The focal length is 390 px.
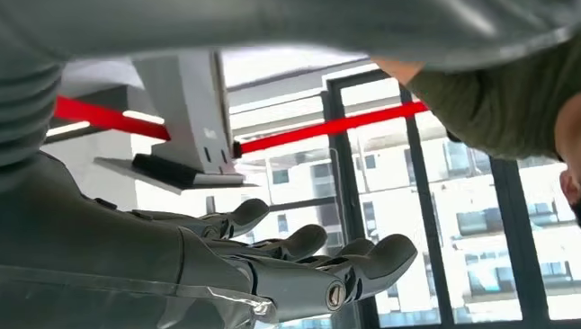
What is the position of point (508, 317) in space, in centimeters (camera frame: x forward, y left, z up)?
(274.3, -156.8, -110.3)

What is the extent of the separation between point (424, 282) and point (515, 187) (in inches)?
39.03

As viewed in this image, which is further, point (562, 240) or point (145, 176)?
point (562, 240)

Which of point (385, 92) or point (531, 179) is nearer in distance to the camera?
point (531, 179)

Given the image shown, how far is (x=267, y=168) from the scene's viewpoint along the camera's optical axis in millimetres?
3706

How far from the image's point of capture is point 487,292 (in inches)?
110.92

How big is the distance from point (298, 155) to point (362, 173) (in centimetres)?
62.1

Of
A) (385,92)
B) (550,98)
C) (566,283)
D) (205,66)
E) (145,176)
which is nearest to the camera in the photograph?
(550,98)

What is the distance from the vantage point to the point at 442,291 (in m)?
2.917

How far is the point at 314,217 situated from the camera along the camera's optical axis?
11.447 ft

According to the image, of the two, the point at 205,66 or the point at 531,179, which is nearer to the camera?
the point at 205,66

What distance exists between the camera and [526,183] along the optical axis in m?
2.808

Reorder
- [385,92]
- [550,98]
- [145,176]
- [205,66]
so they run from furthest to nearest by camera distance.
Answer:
[385,92]
[205,66]
[145,176]
[550,98]

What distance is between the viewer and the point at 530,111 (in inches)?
27.86

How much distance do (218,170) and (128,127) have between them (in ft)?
0.927

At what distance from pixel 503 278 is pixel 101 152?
9.767 feet

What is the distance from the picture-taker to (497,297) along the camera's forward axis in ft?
9.142

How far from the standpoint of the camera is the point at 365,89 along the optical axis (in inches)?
145.42

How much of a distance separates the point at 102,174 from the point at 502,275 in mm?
2908

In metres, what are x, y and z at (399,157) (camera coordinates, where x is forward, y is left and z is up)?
(3.311, -0.943, 0.060)

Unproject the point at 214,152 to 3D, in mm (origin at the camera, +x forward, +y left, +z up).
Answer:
(1217, 235, 39)

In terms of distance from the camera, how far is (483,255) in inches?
113.12

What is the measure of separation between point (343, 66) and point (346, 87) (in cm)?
29.1
